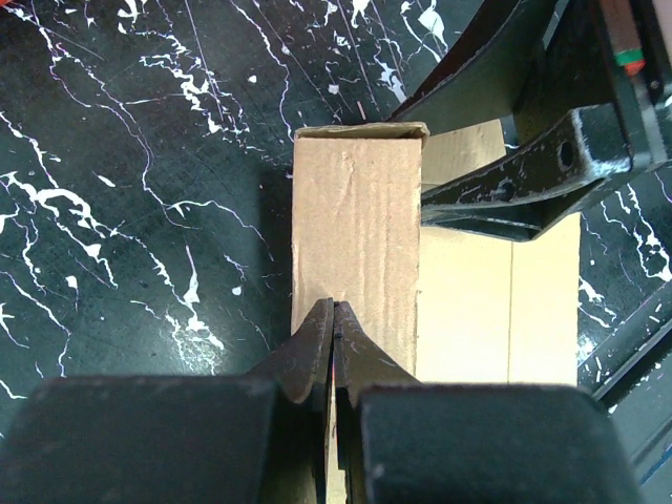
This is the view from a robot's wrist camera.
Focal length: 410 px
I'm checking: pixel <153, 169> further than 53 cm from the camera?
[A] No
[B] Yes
[A] No
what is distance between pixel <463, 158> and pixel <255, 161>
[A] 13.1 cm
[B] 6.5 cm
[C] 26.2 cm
[A] 13.1 cm
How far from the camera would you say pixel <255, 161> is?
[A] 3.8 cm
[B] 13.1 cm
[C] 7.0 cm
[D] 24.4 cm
[D] 24.4 cm
